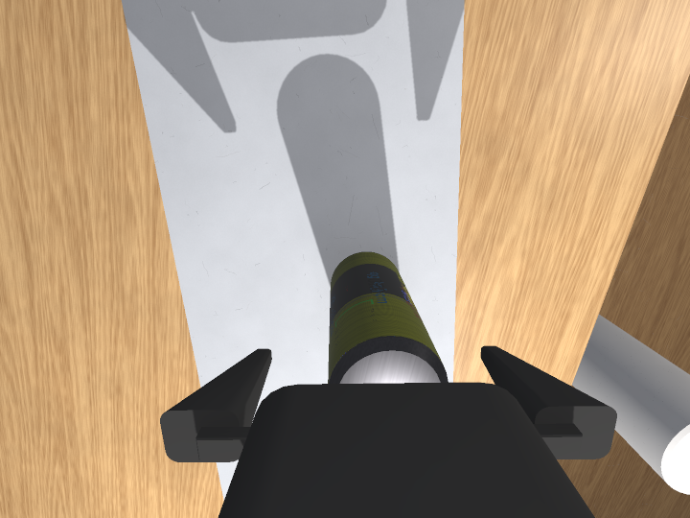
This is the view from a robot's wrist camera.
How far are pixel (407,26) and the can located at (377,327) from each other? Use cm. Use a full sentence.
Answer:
The real-world distance between pixel (407,26) and the can located at (377,327) is approximately 19.2 cm.
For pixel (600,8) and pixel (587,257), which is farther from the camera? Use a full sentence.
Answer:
Between pixel (587,257) and pixel (600,8), the one that lies farther from the camera is pixel (587,257).
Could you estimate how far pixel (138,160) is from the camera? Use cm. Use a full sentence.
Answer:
Seen from the camera, pixel (138,160) lies at a depth of 26.1 cm.
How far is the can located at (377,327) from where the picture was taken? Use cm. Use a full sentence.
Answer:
The depth of the can located at (377,327) is 16.9 cm.
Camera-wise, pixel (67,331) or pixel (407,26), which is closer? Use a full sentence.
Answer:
Of pixel (67,331) and pixel (407,26), the one in front from the camera's view is pixel (407,26).
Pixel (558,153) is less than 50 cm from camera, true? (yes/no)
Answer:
Yes.
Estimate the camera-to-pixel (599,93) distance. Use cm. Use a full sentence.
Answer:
Looking through the camera, pixel (599,93) is about 25.6 cm away.
